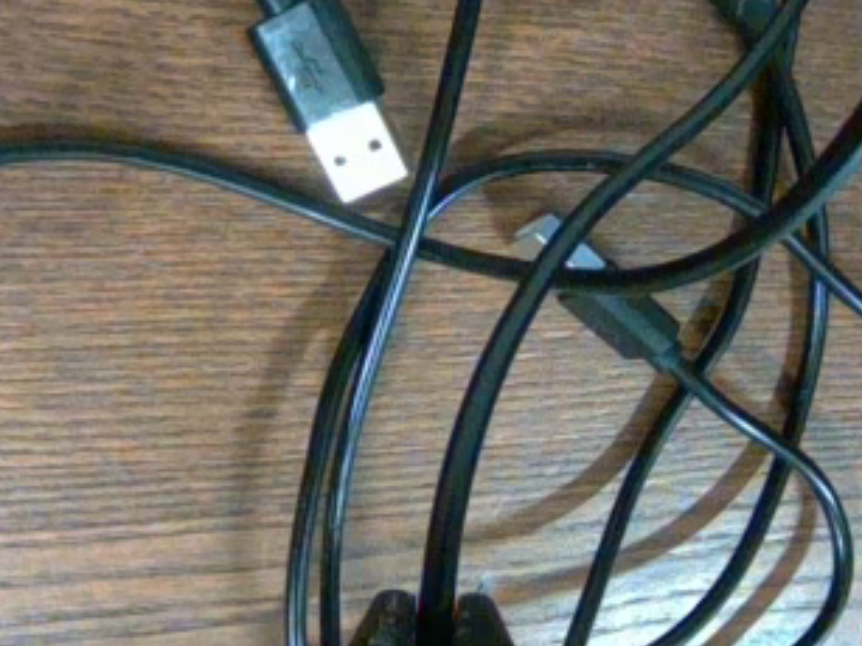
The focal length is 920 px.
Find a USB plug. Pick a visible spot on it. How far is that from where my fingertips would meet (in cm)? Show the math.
Where the fingertips would meet: at (444, 642), depth ≈ 9.5 cm
USB plug: at (304, 37), depth ≈ 13.5 cm
Forward = object depth - fingertip depth = 13.5 - 9.5 = 4.0 cm
Right of the fingertips ≈ -2.1 cm
Down from the fingertips ≈ -7.6 cm
Straight-line distance = √(forward² + right² + down²) = √(4.0² + (-2.1)² + (-7.6)²) = 8.8 cm
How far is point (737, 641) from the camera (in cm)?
17.6
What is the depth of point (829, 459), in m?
0.172
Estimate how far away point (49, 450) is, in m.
0.145
